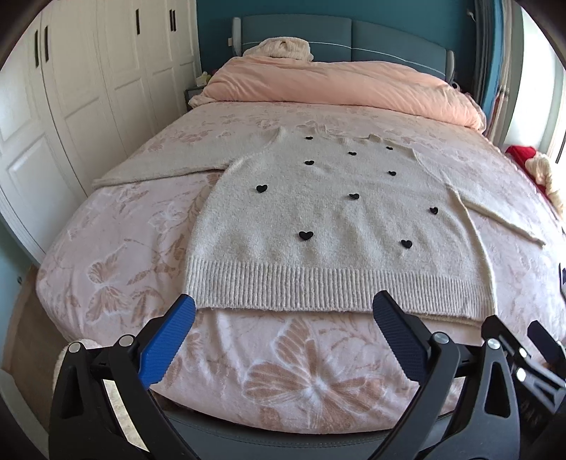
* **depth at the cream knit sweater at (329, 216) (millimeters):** 328
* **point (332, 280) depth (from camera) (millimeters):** 248
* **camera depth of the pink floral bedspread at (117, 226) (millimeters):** 317
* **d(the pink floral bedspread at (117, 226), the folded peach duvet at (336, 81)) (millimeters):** 978
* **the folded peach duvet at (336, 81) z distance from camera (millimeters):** 792
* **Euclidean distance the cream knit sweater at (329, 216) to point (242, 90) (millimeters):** 835
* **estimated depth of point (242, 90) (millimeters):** 833
